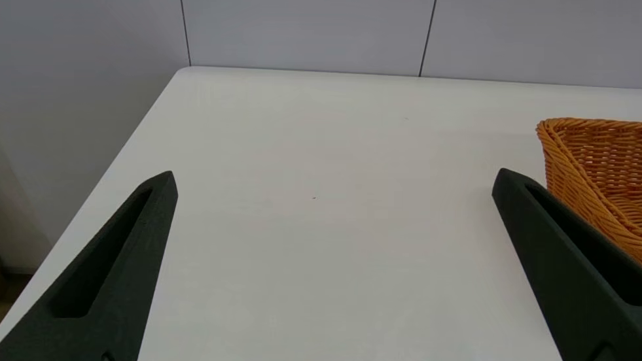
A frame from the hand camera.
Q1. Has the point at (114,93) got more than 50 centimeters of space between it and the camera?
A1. yes

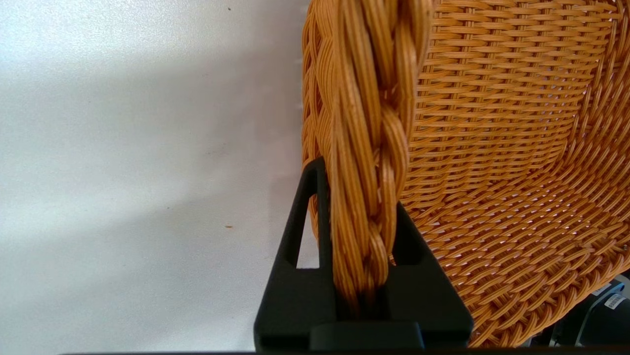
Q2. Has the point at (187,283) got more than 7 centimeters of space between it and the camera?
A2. yes

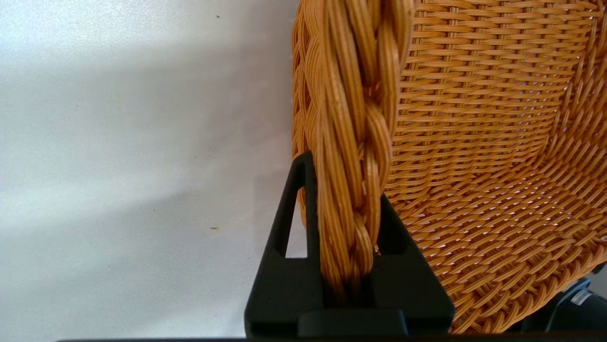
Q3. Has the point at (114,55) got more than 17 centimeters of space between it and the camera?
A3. no

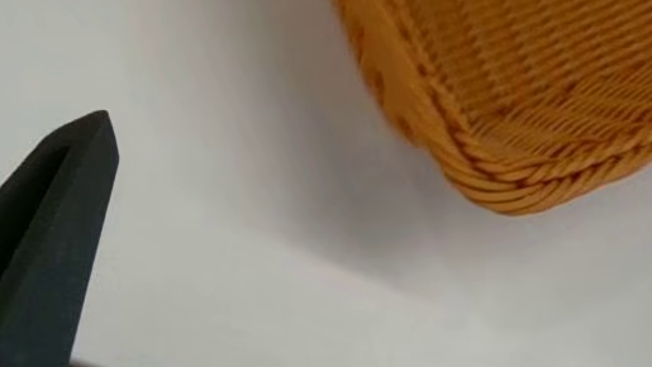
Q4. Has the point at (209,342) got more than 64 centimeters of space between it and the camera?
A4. no

